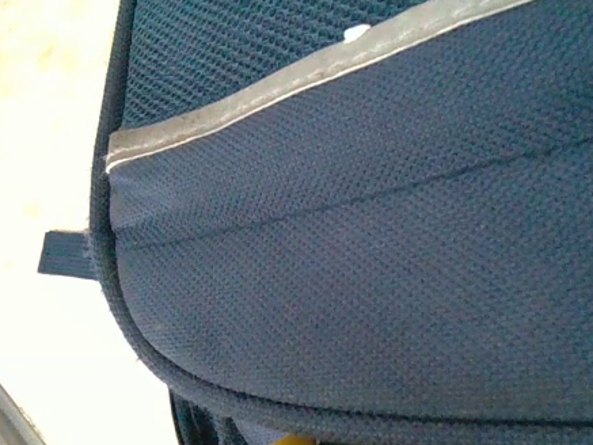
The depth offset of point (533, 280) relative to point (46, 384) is -221 mm.
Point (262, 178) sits 99 mm from the camera.
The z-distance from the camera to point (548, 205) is 75 mm.
